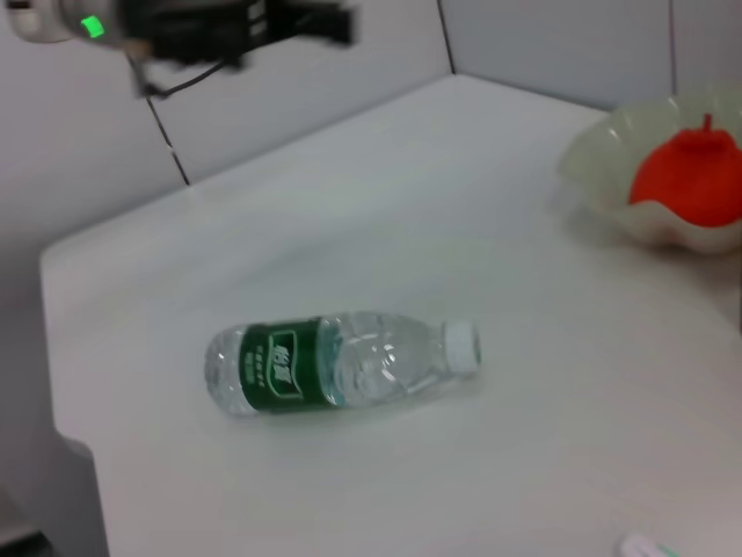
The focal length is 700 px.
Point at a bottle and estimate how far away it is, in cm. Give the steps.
Location: (337, 363)
Edge pixels: (204, 371), (480, 350)
Size in pixels = sqrt((480 - 204)**2 + (371 - 350)**2) = 277 px
Real size ~ 18.2 cm
Depth = focal length * real size / size in pixels = 700 * 18.2 / 277 = 46.0 cm
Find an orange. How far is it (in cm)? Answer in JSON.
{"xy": [692, 176], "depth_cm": 48.1}
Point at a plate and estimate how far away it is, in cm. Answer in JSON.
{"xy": [597, 174], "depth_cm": 56.7}
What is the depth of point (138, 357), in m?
0.59
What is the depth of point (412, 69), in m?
0.98
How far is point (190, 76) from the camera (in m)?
0.85
